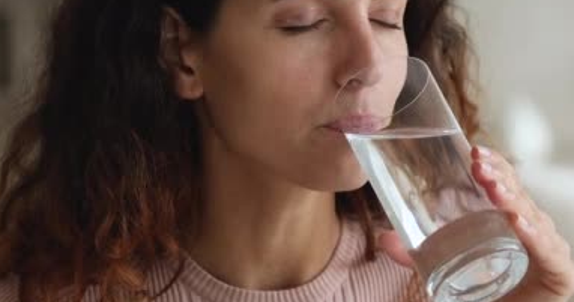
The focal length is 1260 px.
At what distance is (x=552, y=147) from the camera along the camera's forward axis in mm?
5019

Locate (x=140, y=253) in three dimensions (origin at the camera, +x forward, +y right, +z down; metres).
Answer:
(1.35, -0.16, 0.11)

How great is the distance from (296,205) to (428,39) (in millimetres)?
244

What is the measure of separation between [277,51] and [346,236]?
0.32 m

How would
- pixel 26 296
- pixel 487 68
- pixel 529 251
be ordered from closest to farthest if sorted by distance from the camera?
1. pixel 529 251
2. pixel 26 296
3. pixel 487 68

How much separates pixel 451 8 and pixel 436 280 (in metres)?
0.58

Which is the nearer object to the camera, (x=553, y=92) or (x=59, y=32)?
(x=59, y=32)

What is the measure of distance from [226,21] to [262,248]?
0.90 feet

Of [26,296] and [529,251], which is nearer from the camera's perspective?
[529,251]

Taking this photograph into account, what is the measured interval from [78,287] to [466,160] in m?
0.48

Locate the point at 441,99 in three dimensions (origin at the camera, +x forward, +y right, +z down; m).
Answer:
(1.02, 0.12, -0.04)

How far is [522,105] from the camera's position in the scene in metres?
4.74

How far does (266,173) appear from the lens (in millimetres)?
1303

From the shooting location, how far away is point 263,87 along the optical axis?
1178mm

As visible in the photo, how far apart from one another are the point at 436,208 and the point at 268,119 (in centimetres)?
25

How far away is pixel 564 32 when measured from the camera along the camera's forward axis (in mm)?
4979

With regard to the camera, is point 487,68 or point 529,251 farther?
point 487,68

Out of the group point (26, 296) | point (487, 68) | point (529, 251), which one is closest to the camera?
point (529, 251)

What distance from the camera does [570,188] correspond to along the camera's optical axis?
3117 mm

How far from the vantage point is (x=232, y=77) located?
1205 mm

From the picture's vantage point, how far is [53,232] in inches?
52.6

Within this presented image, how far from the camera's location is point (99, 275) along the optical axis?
131 cm

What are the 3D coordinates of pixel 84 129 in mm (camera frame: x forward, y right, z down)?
(1352, -218, -23)
